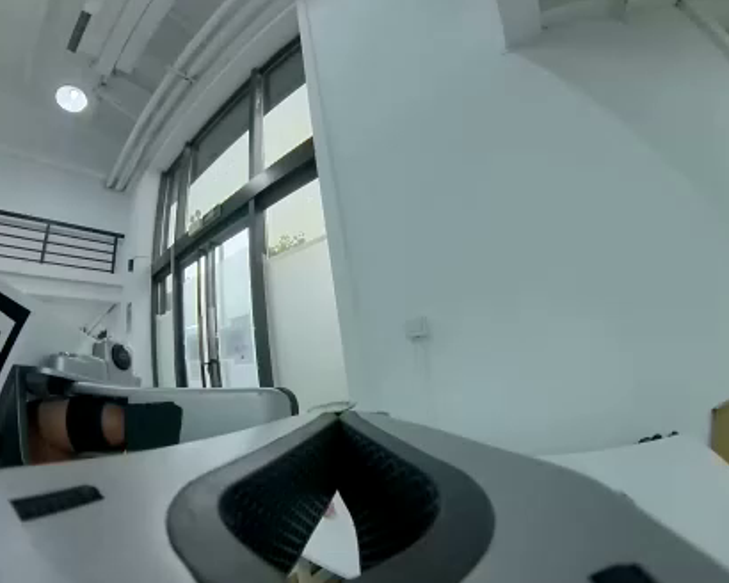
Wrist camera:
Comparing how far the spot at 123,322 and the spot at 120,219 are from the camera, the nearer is the spot at 123,322.
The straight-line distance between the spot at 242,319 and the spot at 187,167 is 2.91 metres.
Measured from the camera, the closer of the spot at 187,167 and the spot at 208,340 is the spot at 208,340.
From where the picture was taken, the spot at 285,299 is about 2.01 metres away.
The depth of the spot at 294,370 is 1.90 metres.
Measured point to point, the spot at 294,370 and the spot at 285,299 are 0.54 metres apart.
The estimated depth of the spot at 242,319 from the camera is 2.21 metres.
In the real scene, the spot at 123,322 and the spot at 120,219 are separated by 2.20 metres, point to point.
